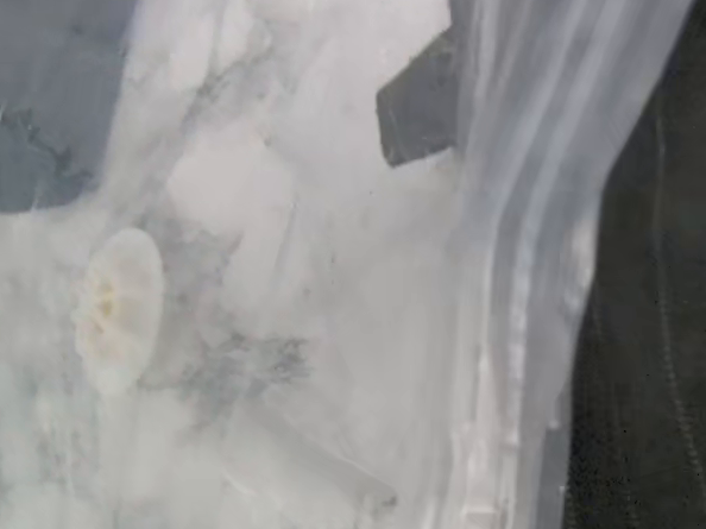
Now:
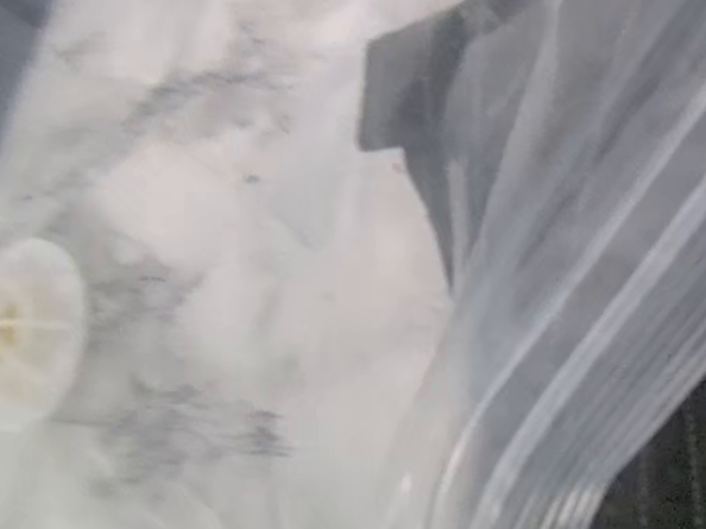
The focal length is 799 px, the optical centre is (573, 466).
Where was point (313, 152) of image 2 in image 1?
[310, 102]
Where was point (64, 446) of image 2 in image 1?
[156, 408]
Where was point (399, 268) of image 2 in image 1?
[384, 183]
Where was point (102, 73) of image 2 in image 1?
[164, 89]
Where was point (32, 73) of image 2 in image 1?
[117, 105]
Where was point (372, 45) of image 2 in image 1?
out of view
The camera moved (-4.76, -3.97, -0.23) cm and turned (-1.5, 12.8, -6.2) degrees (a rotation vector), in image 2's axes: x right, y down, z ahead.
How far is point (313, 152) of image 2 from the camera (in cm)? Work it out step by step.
Same point in image 1: (310, 102)
Lens distortion: small, but non-square pixels can throw off triangulation
Depth ≈ 22.1 cm
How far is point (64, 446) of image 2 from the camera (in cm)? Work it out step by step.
Same point in image 1: (156, 408)
Lens distortion: small
Without the rotation = (156, 408) rotated by (1.5, -12.8, 6.2) degrees = (-95, 313)
Parallax in x = -95 - 64 = -159 px
Pixels from centre = -95 - 573 = -668 px
Depth = (focal length * move right - pixels from centre * move ahead) / parallax = (799 * (-4.76) - (-668) * (-0.23)) / (-159) = (-3803.24 - 153.64) / (-159) = -3956.88 / (-159) = 24.9 cm
